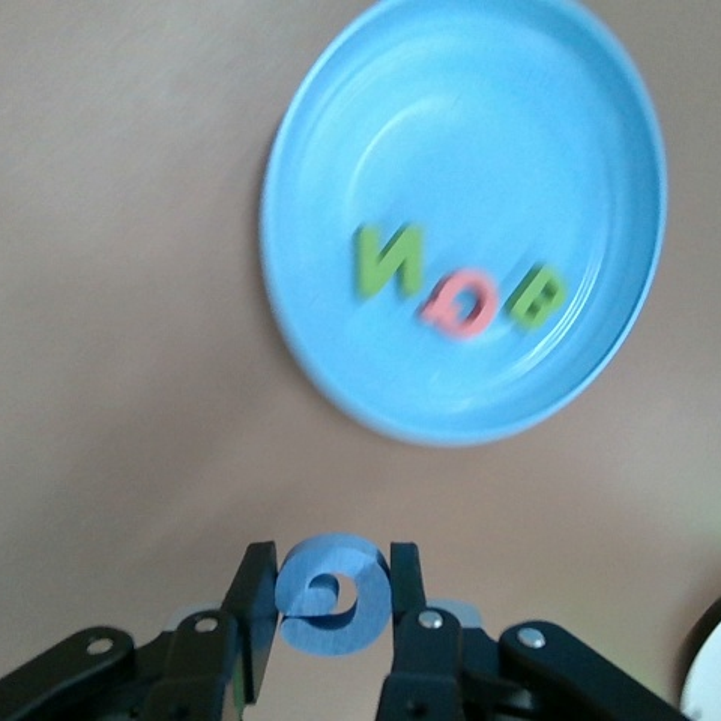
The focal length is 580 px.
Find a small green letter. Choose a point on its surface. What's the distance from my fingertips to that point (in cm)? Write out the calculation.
Where the fingertips would meet: at (331, 574), depth ~ 16.4 cm
Small green letter: at (401, 256), depth ~ 25.8 cm
Ahead = object depth - fingertip depth = 25.8 - 16.4 = 9.4 cm
Right of the fingertips ~ 2.5 cm
Down from the fingertips ~ -10.7 cm
Distance = sqrt(ahead**2 + right**2 + down**2) = sqrt(9.4**2 + 2.5**2 + (-10.7)**2) = 14.5 cm
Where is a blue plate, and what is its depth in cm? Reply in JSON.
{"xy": [484, 126], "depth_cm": 26.4}
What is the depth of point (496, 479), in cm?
31.9
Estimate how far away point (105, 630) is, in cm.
11.3
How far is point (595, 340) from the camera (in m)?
0.297
